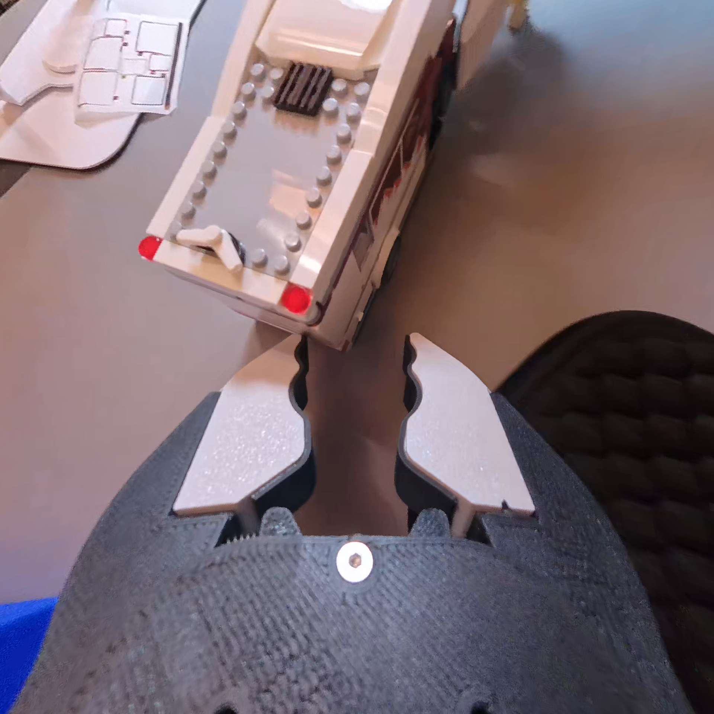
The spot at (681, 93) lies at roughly 17.6 cm from the camera.
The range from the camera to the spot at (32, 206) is 22.4 cm.
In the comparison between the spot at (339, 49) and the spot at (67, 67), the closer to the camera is the spot at (339, 49).
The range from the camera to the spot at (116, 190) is 21.7 cm.
